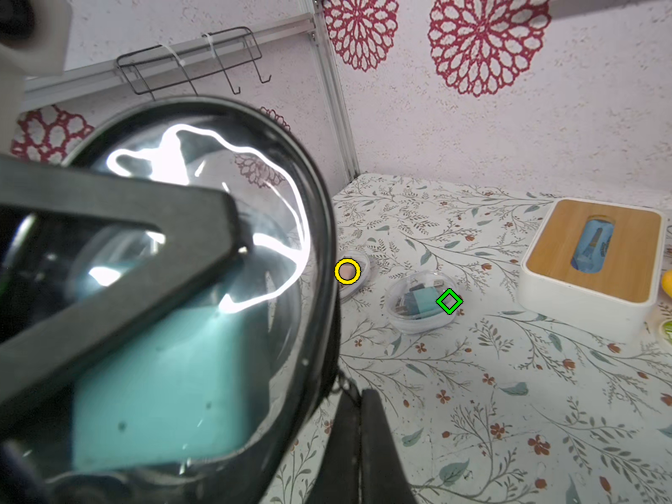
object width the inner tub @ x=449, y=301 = 11 centimetres
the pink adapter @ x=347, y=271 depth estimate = 47 centimetres
